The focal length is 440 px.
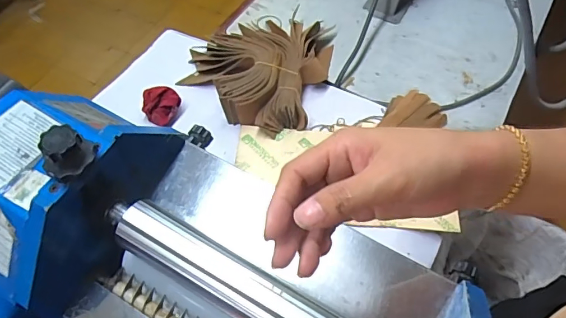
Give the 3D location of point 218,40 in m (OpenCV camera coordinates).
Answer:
(-0.109, -0.200, 0.749)

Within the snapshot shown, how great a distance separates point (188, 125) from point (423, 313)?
0.443 metres

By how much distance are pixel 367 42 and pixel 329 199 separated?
0.619m

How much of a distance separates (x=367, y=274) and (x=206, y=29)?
5.726 feet

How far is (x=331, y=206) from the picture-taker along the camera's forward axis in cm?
24.5

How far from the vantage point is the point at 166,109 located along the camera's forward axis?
0.680 m

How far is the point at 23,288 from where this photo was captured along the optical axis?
15.42 inches

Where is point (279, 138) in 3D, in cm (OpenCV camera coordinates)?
(-0.5, -3.1, 66.9)

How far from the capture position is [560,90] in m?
1.484

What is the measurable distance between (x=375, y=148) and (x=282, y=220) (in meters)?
0.069

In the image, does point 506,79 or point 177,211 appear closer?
point 177,211

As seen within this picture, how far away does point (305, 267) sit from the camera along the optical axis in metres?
0.268

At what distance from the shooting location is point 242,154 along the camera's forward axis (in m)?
0.656

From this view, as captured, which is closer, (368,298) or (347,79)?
(368,298)

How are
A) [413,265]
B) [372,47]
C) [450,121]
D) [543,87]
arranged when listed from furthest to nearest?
[543,87] → [372,47] → [450,121] → [413,265]

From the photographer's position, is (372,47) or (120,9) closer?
(372,47)

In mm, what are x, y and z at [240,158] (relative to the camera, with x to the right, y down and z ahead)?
(-62, 0, 653)

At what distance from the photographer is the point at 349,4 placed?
2.809ft

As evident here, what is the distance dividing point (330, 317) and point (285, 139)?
13.38 inches

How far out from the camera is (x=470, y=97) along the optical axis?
2.416 feet

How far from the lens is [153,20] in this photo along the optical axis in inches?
73.07

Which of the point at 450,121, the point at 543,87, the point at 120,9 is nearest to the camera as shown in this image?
the point at 450,121

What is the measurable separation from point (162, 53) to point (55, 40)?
1298mm
